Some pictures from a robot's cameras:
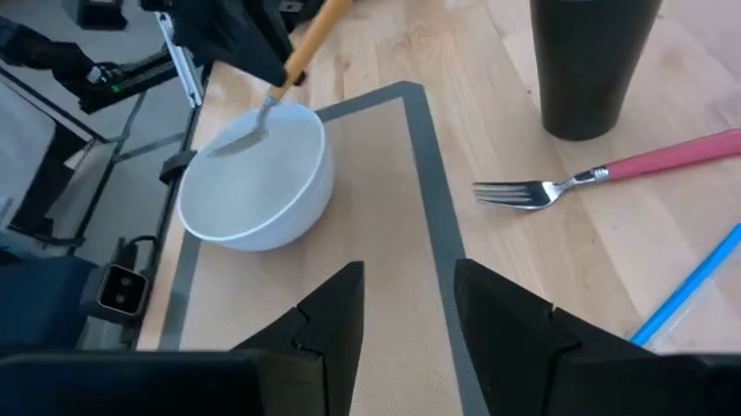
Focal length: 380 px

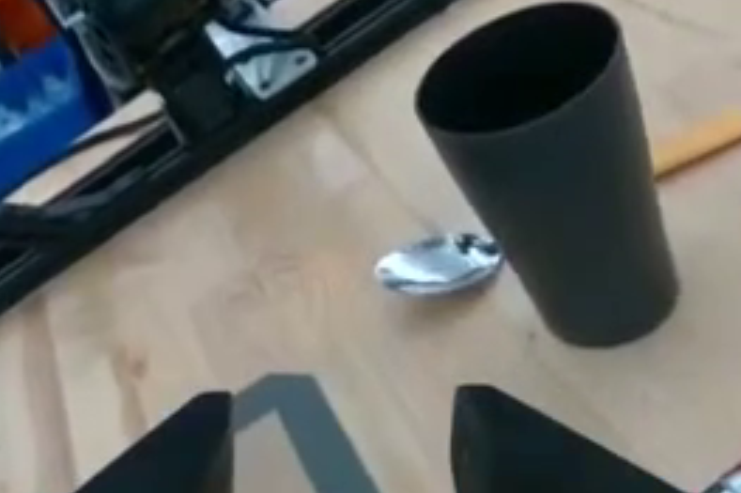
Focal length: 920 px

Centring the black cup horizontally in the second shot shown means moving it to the left.
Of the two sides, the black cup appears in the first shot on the right.
